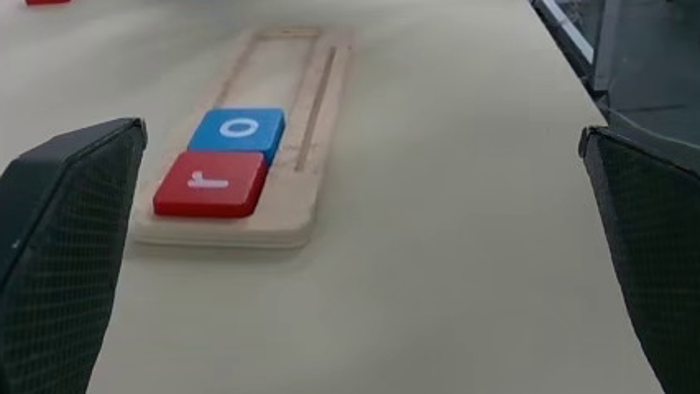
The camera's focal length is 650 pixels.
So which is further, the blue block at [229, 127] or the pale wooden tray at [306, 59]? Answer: The pale wooden tray
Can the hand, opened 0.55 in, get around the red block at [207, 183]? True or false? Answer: False
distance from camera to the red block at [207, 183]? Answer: 7.8 in
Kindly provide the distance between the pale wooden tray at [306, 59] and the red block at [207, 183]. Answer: 4.2 in
